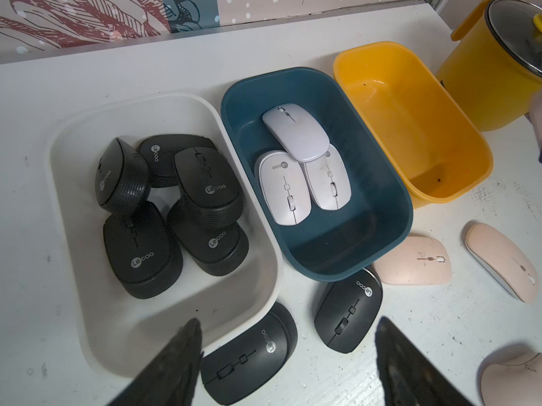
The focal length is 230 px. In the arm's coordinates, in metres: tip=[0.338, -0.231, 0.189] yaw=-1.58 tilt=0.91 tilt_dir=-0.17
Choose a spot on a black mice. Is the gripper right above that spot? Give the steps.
Black mice: at (349, 308)
Where the gripper would land: (261, 317)
Offset right in the image: about 0.097 m
Offset up in the image: about 0.007 m
Image right, in the arm's axes = (cos(yaw), sin(yaw)) = (cos(-1.58), sin(-1.58)) = (-0.009, -1.000)
Image up, in the arm's axes = (-sin(yaw), cos(yaw)) = (1.000, -0.009)
Move = offset right * image right + offset up * image up = 0.097 * (-0.009, -1.000) + 0.007 * (1.000, -0.009) = (0.006, -0.097) m
New position = tip + move = (0.338, -0.231) + (0.006, -0.097) = (0.344, -0.328) m
Length of the move = sqrt(0.006^2 + (-0.097)^2) = 0.097 m
Lined up (within 0.02 m)? 0.097 >= 0.02, so no
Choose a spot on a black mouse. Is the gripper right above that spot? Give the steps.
Black mouse: at (143, 250)
Where the gripper would land: (261, 317)
Offset right in the image: about -0.115 m
Offset up in the image: about 0.056 m
Image right, in the arm's axes = (cos(yaw), sin(yaw)) = (cos(-1.58), sin(-1.58)) = (-0.009, -1.000)
Image up, in the arm's axes = (-sin(yaw), cos(yaw)) = (1.000, -0.009)
Move = offset right * image right + offset up * image up = -0.115 * (-0.009, -1.000) + 0.056 * (1.000, -0.009) = (0.057, 0.114) m
New position = tip + move = (0.338, -0.231) + (0.057, 0.114) = (0.395, -0.117) m
Length of the move = sqrt(0.057^2 + 0.114^2) = 0.127 m
Lined up (within 0.02 m)? 0.127 >= 0.02, so no
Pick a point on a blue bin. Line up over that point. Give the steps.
Blue bin: at (342, 239)
Where the gripper would land: (261, 317)
Offset right in the image: about 0.107 m
Offset up in the image: about 0.084 m
Image right, in the arm's axes = (cos(yaw), sin(yaw)) = (cos(-1.58), sin(-1.58)) = (-0.009, -1.000)
Image up, in the arm's axes = (-sin(yaw), cos(yaw)) = (1.000, -0.009)
Move = offset right * image right + offset up * image up = 0.107 * (-0.009, -1.000) + 0.084 * (1.000, -0.009) = (0.083, -0.108) m
New position = tip + move = (0.338, -0.231) + (0.083, -0.108) = (0.421, -0.339) m
Length of the move = sqrt(0.083^2 + (-0.108)^2) = 0.136 m
Lined up already (within 0.02 m)? 0.136 >= 0.02, so no
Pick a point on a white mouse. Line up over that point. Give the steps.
White mouse: at (279, 172)
Where the gripper would land: (261, 317)
Offset right in the image: about 0.018 m
Offset up in the image: about 0.150 m
Image right, in the arm's axes = (cos(yaw), sin(yaw)) = (cos(-1.58), sin(-1.58)) = (-0.009, -1.000)
Image up, in the arm's axes = (-sin(yaw), cos(yaw)) = (1.000, -0.009)
Move = offset right * image right + offset up * image up = 0.018 * (-0.009, -1.000) + 0.150 * (1.000, -0.009) = (0.150, -0.019) m
New position = tip + move = (0.338, -0.231) + (0.150, -0.019) = (0.488, -0.250) m
Length of the move = sqrt(0.150^2 + (-0.019)^2) = 0.151 m
Lined up already (within 0.02 m)? 0.151 >= 0.02, so no
